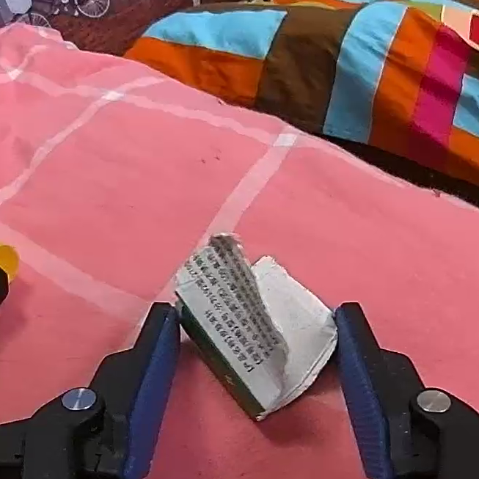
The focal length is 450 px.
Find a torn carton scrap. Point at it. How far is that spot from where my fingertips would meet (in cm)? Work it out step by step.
Where the fingertips would meet: pixel (252, 322), depth ≈ 12.9 cm
Torn carton scrap: pixel (254, 325), depth ≈ 10.7 cm
Forward = object depth - fingertip depth = 10.7 - 12.9 = -2.2 cm
Right of the fingertips ≈ 0.0 cm
Down from the fingertips ≈ -0.5 cm
Straight-line distance = √(forward² + right² + down²) = √((-2.2)² + 0.0² + (-0.5)²) = 2.3 cm
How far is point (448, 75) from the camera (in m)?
0.39
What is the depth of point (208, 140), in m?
0.20
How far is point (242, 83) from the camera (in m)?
0.45
